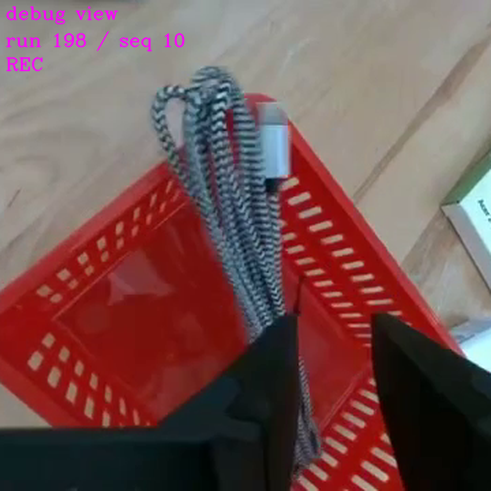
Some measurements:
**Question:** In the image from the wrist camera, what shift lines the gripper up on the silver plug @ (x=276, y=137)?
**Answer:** 1.5 cm left and 4.1 cm up

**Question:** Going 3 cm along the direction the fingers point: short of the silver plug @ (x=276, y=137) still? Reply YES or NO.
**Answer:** YES

